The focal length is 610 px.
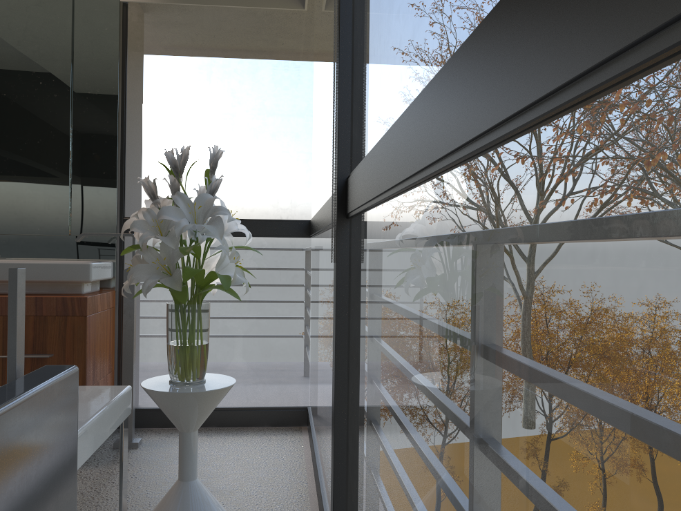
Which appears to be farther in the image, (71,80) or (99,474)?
(71,80)

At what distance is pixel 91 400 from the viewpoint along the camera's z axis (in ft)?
5.41

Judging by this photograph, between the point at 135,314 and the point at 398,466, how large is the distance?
1.38m

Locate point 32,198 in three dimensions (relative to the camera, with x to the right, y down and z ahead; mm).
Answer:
(-1539, -284, 3043)

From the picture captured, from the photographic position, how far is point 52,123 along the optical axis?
3.05 meters

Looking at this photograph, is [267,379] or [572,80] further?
[267,379]

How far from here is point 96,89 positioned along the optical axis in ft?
10.1

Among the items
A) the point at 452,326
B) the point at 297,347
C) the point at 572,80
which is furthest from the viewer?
the point at 297,347

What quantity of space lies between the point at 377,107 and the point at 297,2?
172cm

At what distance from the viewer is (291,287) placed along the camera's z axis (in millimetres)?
5583

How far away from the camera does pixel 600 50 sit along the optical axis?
273mm

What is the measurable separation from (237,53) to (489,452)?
24.7 ft

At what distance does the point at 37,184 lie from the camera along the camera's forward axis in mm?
3045

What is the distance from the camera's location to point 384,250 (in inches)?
64.4

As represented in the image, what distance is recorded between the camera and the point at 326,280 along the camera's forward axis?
270 cm

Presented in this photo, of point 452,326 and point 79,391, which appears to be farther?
point 452,326

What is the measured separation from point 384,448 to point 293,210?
140 inches

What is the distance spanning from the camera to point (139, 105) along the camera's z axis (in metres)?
7.70

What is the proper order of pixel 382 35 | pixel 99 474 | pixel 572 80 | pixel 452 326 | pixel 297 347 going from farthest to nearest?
pixel 297 347 → pixel 452 326 → pixel 99 474 → pixel 382 35 → pixel 572 80

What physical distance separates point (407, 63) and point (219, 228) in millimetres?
724

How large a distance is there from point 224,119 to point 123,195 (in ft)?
8.18

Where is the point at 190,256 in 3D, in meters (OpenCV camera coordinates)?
(-0.54, 0.00, 2.21)

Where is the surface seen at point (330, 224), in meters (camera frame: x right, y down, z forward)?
(-0.03, -0.09, 1.83)
